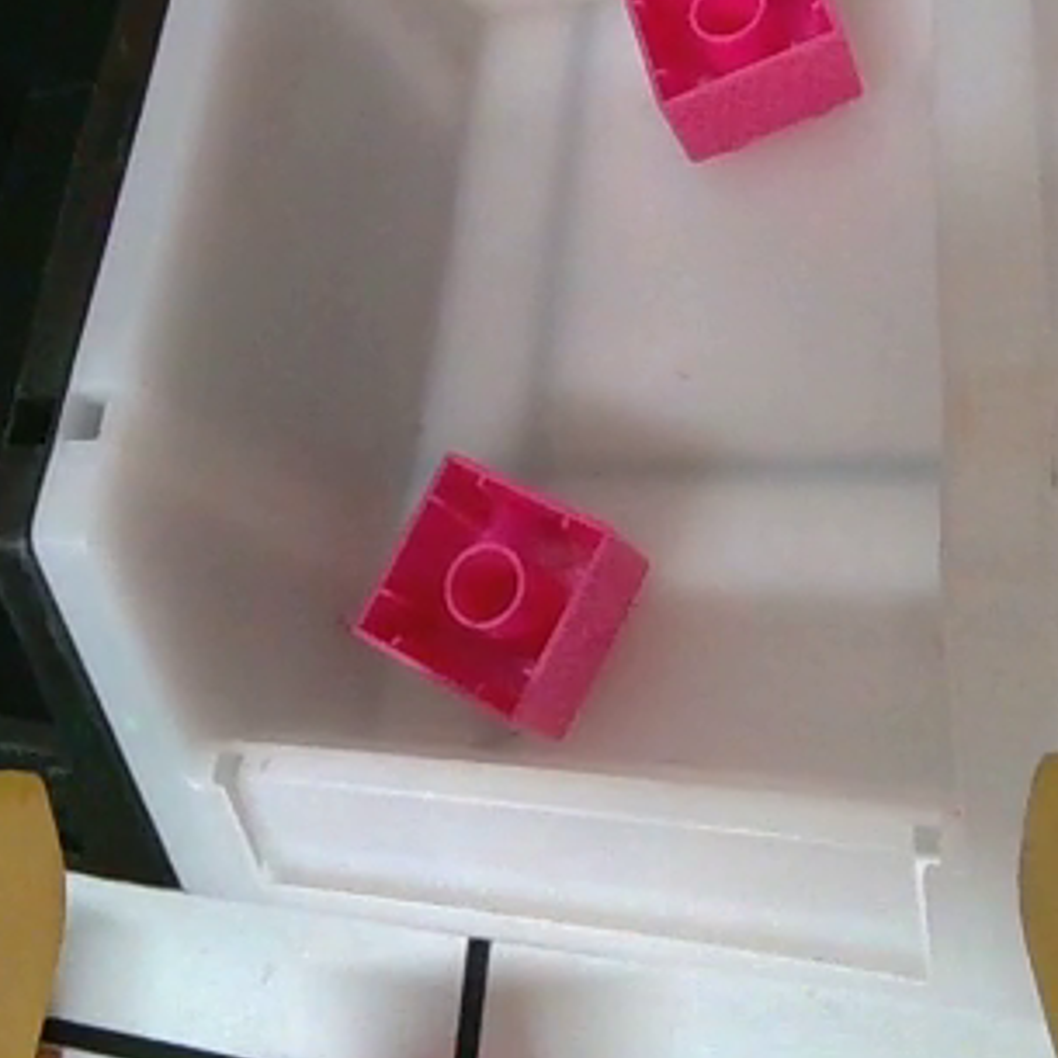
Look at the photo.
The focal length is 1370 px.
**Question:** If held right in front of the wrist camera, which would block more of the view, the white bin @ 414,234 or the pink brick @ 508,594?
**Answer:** The white bin.

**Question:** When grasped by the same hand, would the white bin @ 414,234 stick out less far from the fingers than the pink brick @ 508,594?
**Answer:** No.

